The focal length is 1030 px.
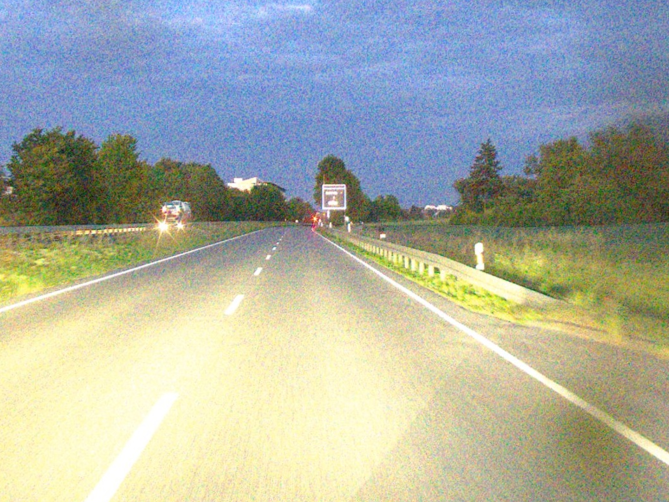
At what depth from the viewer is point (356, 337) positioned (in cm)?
1340

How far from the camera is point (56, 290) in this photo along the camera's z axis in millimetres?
20750

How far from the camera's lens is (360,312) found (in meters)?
17.0

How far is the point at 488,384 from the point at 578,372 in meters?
1.38

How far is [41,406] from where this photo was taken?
8.21 meters

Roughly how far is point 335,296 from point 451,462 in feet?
45.3

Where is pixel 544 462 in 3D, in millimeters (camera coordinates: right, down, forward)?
(1339, 1283, 6640)

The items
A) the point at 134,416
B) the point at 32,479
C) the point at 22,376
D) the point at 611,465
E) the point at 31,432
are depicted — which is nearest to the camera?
the point at 32,479

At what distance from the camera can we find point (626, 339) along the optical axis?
12.8 meters

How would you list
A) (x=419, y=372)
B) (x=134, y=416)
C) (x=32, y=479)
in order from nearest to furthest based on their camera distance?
(x=32, y=479) → (x=134, y=416) → (x=419, y=372)

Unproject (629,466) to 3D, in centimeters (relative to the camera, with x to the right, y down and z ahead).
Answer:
(185, 129, 654)

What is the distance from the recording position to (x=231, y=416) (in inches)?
317

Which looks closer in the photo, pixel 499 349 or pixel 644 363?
pixel 644 363

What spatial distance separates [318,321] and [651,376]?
6123 mm

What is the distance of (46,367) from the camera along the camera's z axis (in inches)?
407

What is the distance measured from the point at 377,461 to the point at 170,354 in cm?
523

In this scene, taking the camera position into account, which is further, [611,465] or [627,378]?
[627,378]

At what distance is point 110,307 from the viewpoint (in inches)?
677

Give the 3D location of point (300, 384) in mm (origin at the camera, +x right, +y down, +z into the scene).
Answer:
(-314, 1167, 9479)

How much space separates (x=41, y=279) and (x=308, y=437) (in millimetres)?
15076

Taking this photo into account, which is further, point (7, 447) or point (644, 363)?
point (644, 363)

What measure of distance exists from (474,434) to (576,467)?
1.01 meters

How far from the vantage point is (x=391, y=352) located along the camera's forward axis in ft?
39.3
